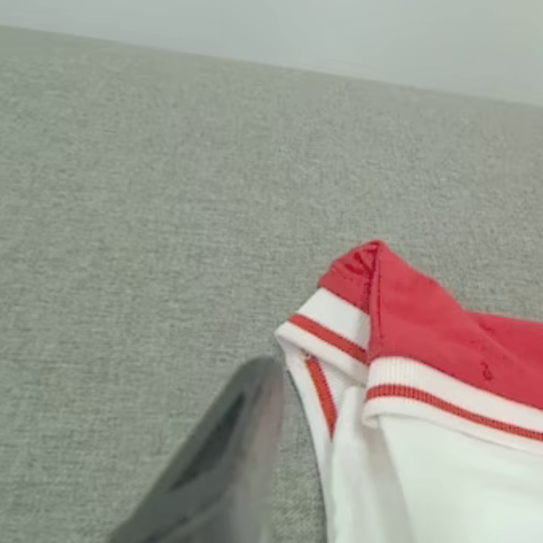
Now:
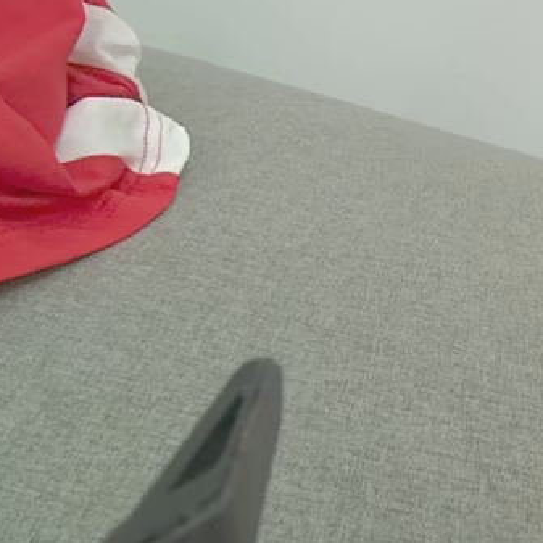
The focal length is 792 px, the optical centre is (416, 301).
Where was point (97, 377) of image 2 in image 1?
out of view
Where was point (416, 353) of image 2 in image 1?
[169, 370]
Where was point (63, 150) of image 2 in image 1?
out of view
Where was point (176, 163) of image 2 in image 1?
out of view
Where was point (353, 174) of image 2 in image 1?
[90, 137]
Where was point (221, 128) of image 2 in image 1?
out of view
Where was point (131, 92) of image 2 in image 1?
out of view
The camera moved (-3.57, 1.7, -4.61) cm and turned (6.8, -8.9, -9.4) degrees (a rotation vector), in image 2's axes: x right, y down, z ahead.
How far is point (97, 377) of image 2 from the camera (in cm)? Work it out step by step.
In image 1: out of view, so can't triangulate
Depth by eye ≈ 21.7 cm
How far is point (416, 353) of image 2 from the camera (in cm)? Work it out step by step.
In image 1: (169, 370)
Lens distortion: small
Corrected for the turn = (169, 370) rotated by (-6.8, 8.9, 9.4) degrees = (281, 431)
Shift in x = 281 - 416 = -135 px
Pixels from centre = 281 - 416 = -135 px
Depth = (focal length × move right - pixels from centre × move ahead) / shift = (792 × (-3.57) - (-135) × (-4.61)) / (-135) = (-2827.44 - 622.35) / (-135) = -3449.79 / (-135) = 25.6 cm
